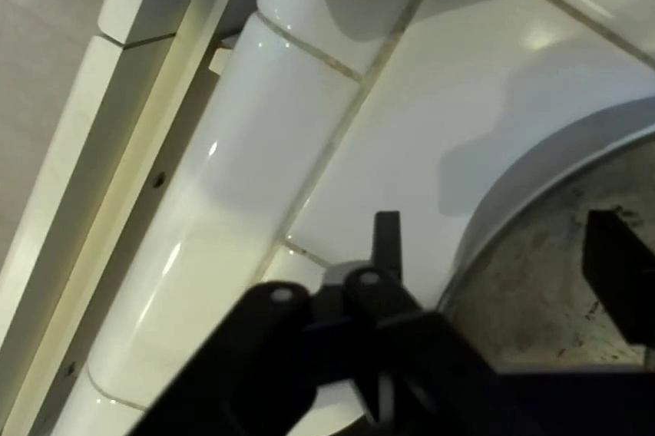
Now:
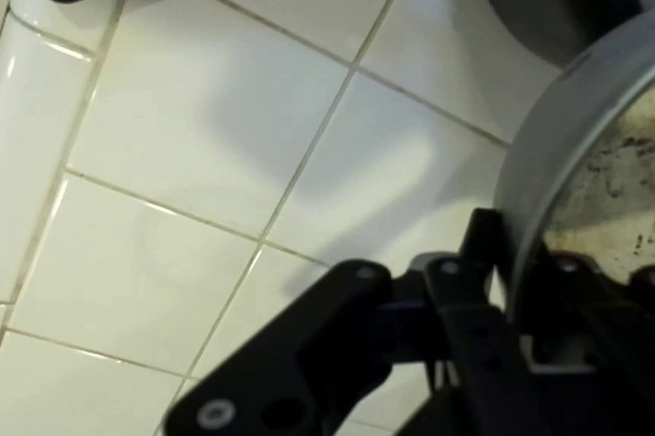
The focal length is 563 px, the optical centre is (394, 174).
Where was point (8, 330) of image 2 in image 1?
out of view
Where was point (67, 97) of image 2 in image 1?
[309, 139]
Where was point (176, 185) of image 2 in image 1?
[427, 278]
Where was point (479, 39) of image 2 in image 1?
out of view
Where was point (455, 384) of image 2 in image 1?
on the gripper
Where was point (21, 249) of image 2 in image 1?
hidden
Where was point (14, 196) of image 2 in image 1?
[208, 273]
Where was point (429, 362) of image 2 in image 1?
on the gripper
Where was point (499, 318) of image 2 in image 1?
on the gripper
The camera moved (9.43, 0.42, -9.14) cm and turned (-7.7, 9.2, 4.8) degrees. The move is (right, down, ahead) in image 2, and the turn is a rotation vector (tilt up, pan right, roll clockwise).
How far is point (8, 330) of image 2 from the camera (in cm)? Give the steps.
Same point in image 1: out of view, so can't triangulate
Estimated depth ≈ 32.1 cm
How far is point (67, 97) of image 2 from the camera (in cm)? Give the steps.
Same point in image 1: (309, 139)
Lens distortion: small
Without the rotation = (309, 139) rotated by (7.7, -9.2, -4.8) degrees = (205, 71)
Disparity in x = 205 - 67 = 138 px
Pixels from centre = 205 - 394 = -189 px
Depth = (focal length · move right - pixels from centre · move ahead) / disparity = (563 · 9.43 - (-189) · (-9.14)) / 138 = (5309.09 - 1727.46) / 138 = 3581.63 / 138 = 26.0 cm
